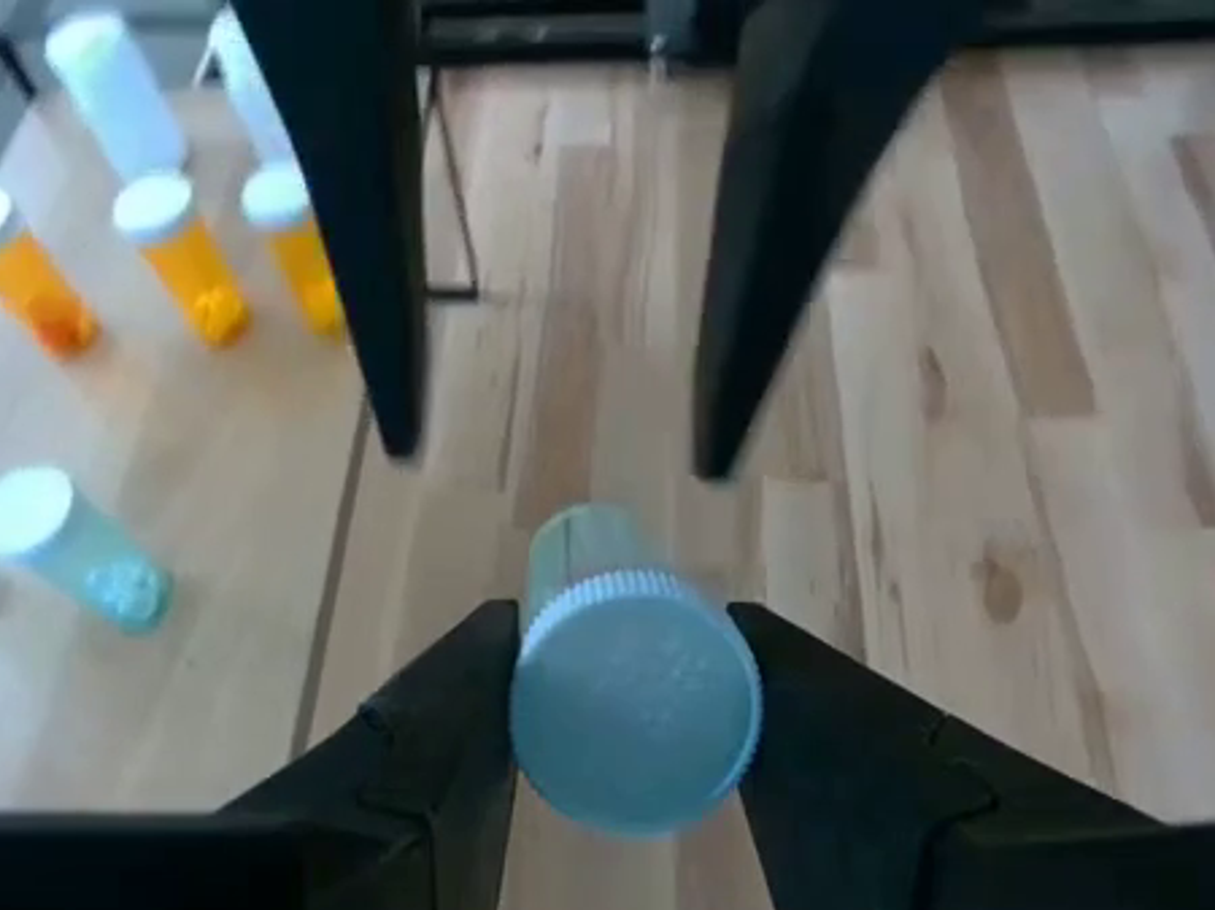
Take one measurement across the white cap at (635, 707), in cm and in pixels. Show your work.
Physical size ~ 2.7 cm
Edge pixels: (635, 571), (635, 833)
Size in pixels = 833 - 571 = 262 px
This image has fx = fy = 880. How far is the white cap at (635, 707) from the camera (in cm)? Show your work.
Distance = focal length * physical size / size in pixels = 880 * 2.7 / 262 = 9.1 cm
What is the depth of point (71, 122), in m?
0.407
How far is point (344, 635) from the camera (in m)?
0.427
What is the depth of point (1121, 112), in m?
0.556
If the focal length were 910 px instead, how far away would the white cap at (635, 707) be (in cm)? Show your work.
Distance = focal length * physical size / size in pixels = 910 * 2.7 / 262 = 9.4 cm
